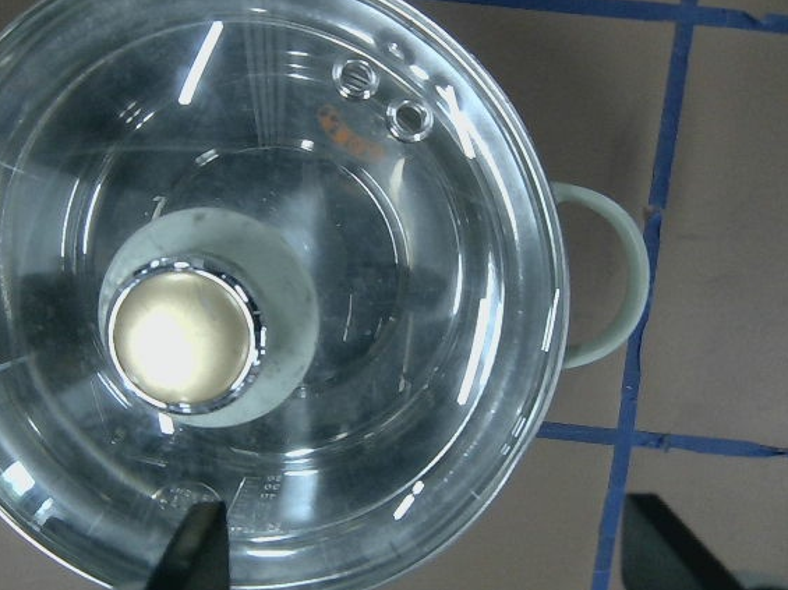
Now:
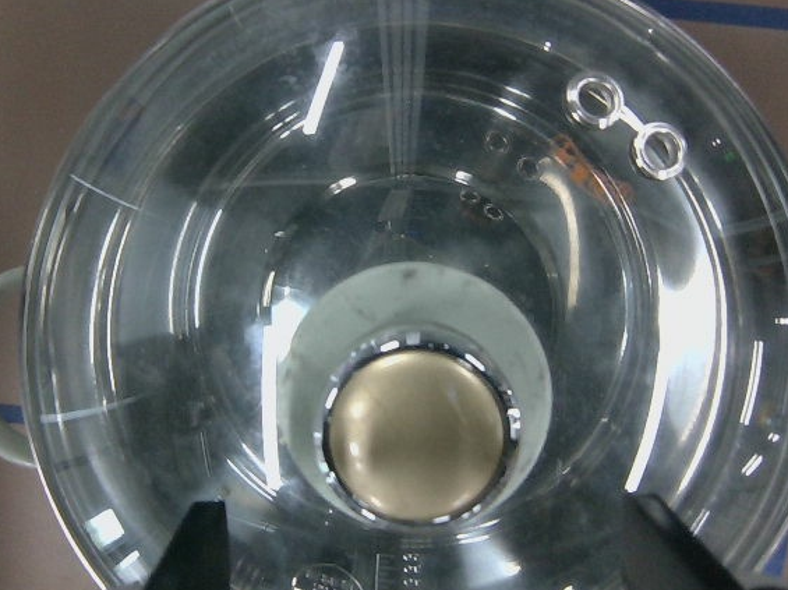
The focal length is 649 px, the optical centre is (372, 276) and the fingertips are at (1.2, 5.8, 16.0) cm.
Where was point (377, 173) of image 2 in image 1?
[247, 143]
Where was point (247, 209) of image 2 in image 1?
[136, 171]
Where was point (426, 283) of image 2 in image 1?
[212, 224]
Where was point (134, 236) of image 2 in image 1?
[17, 190]
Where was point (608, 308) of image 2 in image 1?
[440, 262]
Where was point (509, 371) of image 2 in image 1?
[280, 294]
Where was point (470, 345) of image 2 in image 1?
[236, 271]
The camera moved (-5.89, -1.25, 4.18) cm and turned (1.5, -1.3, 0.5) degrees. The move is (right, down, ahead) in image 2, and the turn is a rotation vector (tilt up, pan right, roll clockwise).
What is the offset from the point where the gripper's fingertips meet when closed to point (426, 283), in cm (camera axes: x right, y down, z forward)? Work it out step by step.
Match in image 1: (212, 224)
Lens distortion: small
Corrected for the turn = (212, 224) rotated by (-1.5, 1.3, -0.5) degrees = (227, 243)
Shift in x = 227 - 426 = -199 px
Pixels from centre = 227 - 372 = -145 px
Depth = (focal length * move right - pixels from centre * move ahead) / shift = (649 * (-5.89) - (-145) * 4.18) / (-199) = (-3822.61 - (-606.1)) / (-199) = -3216.51 / (-199) = 16.2 cm
Right of the camera = (x - centre x) * depth / focal length = (426 - 372) * 16.2 / 649 = 1.3 cm
Down from the camera = (y - centre y) * depth / focal length = (283 - 276) * 16.2 / 649 = 0.2 cm
From the fingertips = (right, down, depth) - fingertips = (1.3, 0.2, 16.2) - (1.2, 5.8, 16.0) = (0.1, -5.6, 0.2) cm
Between the fingers? no
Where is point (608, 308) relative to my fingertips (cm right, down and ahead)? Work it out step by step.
Match in image 1: (440, 262)
Lens distortion: small
Corrected for the turn = (440, 262) rotated by (-1.5, 1.3, -0.5) degrees = (455, 278)
Shift in x = 455 - 608 = -153 px
Pixels from centre = 455 - 372 = 83 px
Depth = (focal length * move right - pixels from centre * move ahead) / shift = (649 * (-5.89) - 83 * 4.18) / (-153) = (-3822.61 - 346.94) / (-153) = -4169.55 / (-153) = 27.3 cm
Right of the camera = (x - centre x) * depth / focal length = (608 - 372) * 27.3 / 649 = 9.9 cm
Down from the camera = (y - centre y) * depth / focal length = (308 - 276) * 27.3 / 649 = 1.3 cm
From the fingertips = (right, down, depth) - fingertips = (9.9, 1.3, 27.3) - (1.2, 5.8, 16.0) = (8.7, -4.5, 11.3) cm
Between the fingers? no
